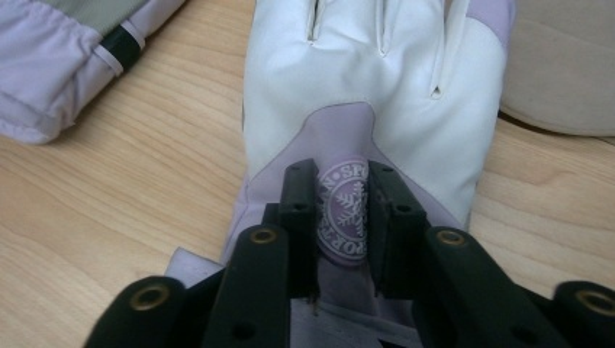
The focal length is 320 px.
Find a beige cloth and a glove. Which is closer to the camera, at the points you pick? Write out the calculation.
Beige cloth: pixel (557, 97), depth ≈ 15.1 cm
Glove: pixel (411, 70), depth ≈ 12.9 cm
Depths: 12.9 < 15.1
Closer: glove
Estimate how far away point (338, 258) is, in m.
0.090
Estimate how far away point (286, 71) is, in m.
0.111
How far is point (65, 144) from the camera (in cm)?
16.9
